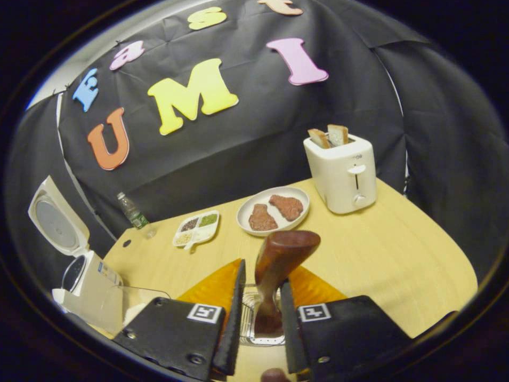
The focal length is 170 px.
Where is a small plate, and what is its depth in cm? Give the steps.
Location: (288, 191)
Edges: (237, 221), (309, 200)
Size in the image = sqrt((309 - 237)^2 + (221 - 200)^2) = 75 px
Actual size: about 20.0 cm
Depth = focal length * actual size / size in the image = 170 * 20.0 / 75 = 45.3 cm
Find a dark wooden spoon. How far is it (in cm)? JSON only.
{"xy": [290, 246], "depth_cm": 7.4}
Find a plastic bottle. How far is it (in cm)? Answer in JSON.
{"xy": [138, 221], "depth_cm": 51.9}
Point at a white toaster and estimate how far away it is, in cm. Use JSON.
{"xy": [342, 164], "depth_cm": 28.2}
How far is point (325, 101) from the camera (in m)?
0.553
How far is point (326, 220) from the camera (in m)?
0.360
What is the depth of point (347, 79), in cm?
49.9
